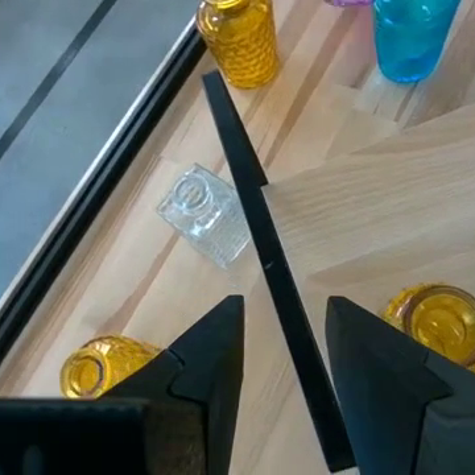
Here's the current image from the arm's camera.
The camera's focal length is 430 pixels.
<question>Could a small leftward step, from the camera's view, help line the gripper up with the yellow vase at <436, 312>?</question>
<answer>no</answer>
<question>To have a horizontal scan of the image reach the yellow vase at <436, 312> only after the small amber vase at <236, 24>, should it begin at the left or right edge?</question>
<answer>left</answer>
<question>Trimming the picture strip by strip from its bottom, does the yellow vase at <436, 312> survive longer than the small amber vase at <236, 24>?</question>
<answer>no</answer>
